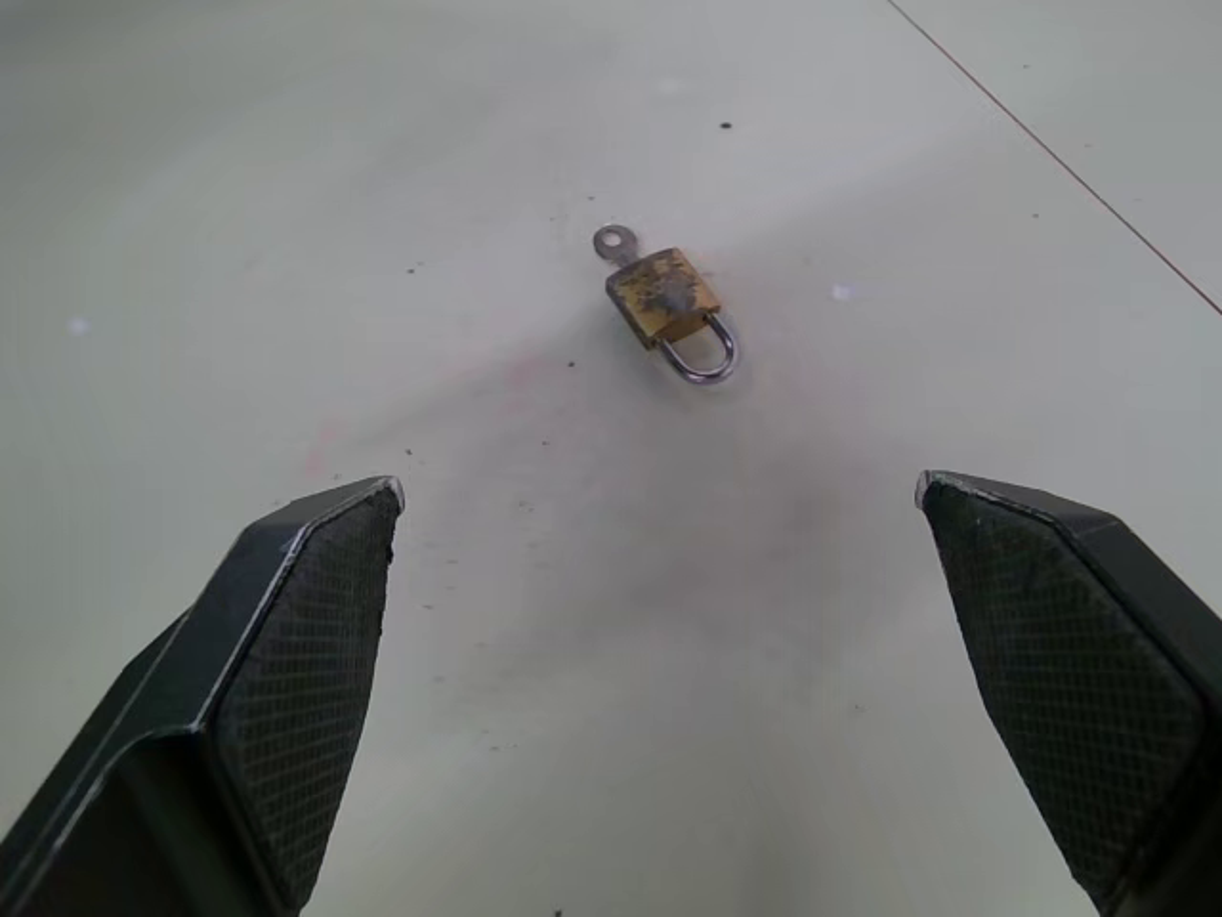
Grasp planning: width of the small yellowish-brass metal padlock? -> Approximately 23 mm.
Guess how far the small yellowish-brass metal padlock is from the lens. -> The small yellowish-brass metal padlock sits about 192 mm away.
